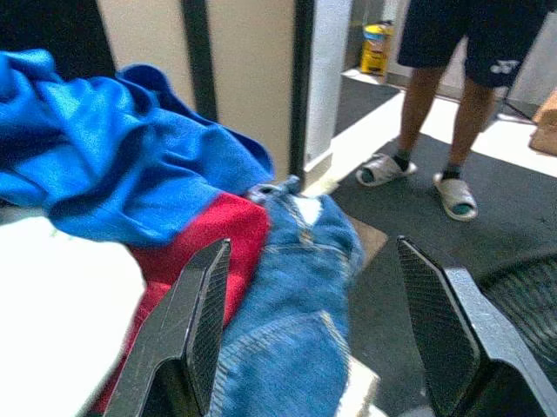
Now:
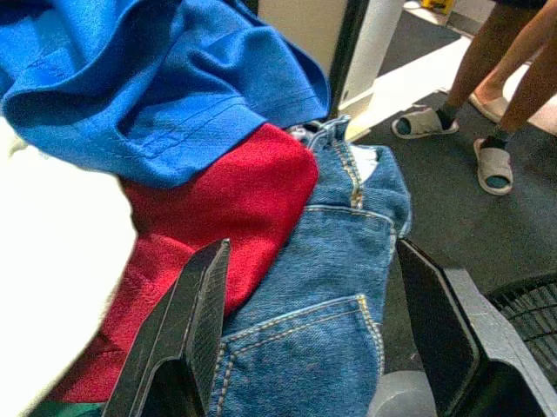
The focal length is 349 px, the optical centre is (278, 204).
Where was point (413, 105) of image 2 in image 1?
[373, 155]
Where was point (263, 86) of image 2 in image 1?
[219, 167]
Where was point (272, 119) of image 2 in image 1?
[230, 188]
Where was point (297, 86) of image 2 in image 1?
[245, 162]
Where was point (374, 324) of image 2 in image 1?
[339, 335]
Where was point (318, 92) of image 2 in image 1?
[263, 164]
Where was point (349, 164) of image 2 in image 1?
[295, 212]
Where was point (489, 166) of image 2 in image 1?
[451, 196]
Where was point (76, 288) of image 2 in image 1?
[104, 321]
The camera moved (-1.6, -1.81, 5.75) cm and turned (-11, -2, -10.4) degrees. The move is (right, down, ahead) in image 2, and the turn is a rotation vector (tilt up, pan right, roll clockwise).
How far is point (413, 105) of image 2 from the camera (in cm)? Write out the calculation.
Match in image 1: (373, 155)
Lens distortion: small
With the camera's turn undone = (373, 155) rotated by (11, 2, 10.4) degrees = (405, 104)
Parallax in x = 405 - 413 = -8 px, too small to triangulate
Estimated depth ≈ 125.8 cm
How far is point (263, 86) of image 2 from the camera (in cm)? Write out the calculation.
Match in image 1: (219, 167)
Lens distortion: small
With the camera's turn undone = (219, 167) rotated by (11, 2, 10.4) degrees = (243, 88)
Parallax in x = 243 - 263 = -20 px
Pixels from centre = 243 - 278 = -35 px
Depth = (focal length × move right - pixels from centre × move ahead) / parallax = (349 × (-1.6) - (-35) × 5.75) / (-20) = (-558.4 - (-201.25)) / (-20) = -357.15 / (-20) = 17.9 cm
